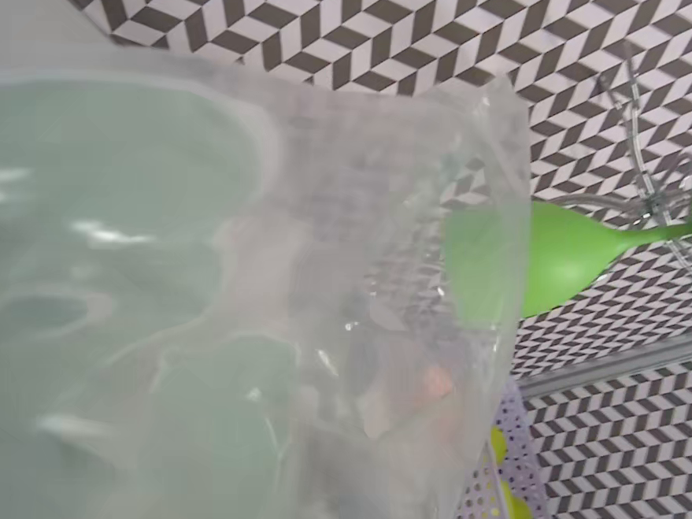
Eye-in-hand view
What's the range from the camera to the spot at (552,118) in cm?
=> 52.2 centimeters
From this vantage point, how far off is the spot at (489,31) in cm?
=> 43.8 centimeters
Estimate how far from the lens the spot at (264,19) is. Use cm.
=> 40.9 centimeters
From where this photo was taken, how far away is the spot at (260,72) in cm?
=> 44.4 centimeters
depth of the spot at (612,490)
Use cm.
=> 89.5 centimeters
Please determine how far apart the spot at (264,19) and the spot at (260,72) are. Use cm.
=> 4.6 centimeters
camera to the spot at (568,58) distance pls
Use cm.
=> 46.7 centimeters
